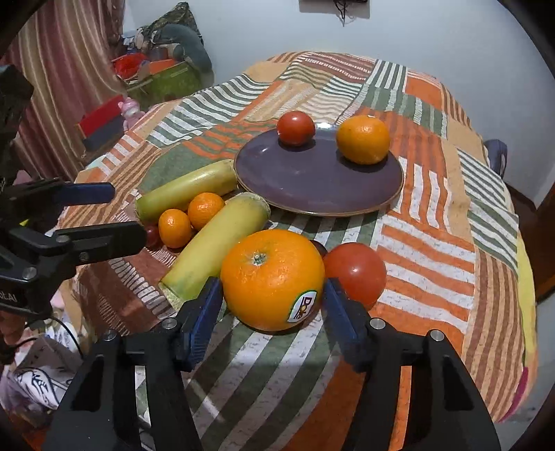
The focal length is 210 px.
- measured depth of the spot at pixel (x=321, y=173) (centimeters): 23
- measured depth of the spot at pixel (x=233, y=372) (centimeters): 10
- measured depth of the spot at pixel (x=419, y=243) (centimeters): 16
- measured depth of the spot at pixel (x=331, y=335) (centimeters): 11
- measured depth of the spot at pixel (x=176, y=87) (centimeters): 115
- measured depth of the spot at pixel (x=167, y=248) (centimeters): 18
